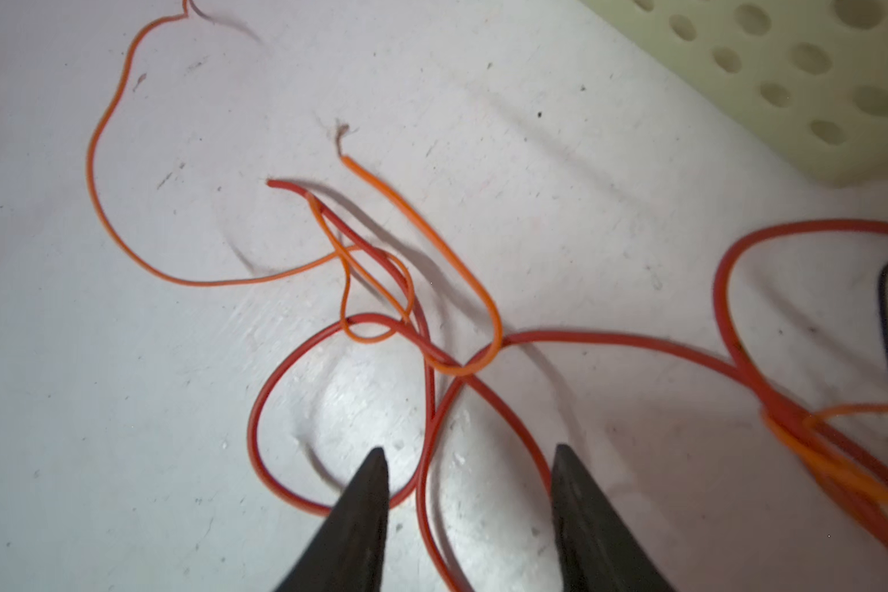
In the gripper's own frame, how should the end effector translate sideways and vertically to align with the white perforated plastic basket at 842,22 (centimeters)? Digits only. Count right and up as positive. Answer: 7.4, 9.0
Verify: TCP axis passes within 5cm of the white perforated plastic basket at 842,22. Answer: no
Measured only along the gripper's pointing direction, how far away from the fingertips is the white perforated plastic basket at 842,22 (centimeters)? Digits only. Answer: 2.2
